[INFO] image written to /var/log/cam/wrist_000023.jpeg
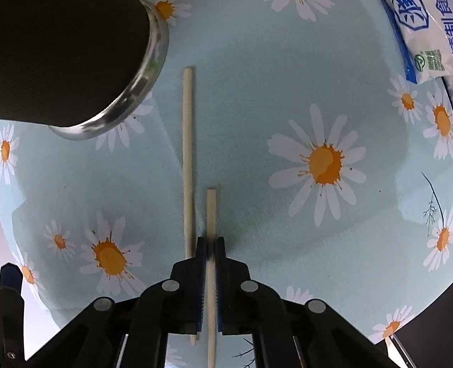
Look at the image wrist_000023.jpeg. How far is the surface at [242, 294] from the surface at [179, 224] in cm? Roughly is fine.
Approx. 7 cm
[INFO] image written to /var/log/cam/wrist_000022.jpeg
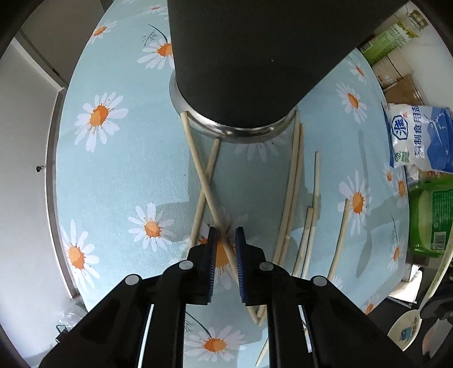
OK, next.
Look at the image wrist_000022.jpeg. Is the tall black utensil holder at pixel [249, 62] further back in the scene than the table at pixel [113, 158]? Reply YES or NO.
NO
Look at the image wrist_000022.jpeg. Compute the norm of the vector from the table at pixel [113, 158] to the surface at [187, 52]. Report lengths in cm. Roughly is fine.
Approx. 10 cm
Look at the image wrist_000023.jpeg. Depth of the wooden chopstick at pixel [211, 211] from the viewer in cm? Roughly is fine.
Approx. 13 cm
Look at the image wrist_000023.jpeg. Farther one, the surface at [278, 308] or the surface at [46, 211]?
The surface at [46, 211]
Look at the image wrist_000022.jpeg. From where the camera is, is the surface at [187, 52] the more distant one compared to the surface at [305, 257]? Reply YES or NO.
NO
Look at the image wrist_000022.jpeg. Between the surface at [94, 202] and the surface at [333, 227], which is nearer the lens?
The surface at [94, 202]
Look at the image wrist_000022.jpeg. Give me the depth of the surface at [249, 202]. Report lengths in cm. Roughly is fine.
Approx. 14 cm
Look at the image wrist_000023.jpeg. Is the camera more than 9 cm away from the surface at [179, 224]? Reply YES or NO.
YES
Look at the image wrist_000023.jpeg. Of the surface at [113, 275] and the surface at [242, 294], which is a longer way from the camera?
The surface at [113, 275]
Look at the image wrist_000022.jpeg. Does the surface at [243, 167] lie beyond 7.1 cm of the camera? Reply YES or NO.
YES
